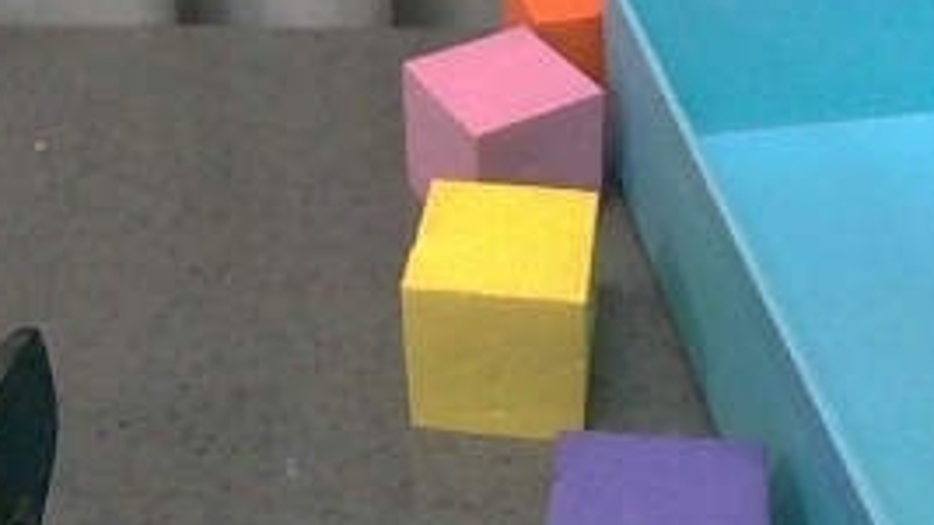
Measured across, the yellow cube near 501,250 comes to 58 mm.
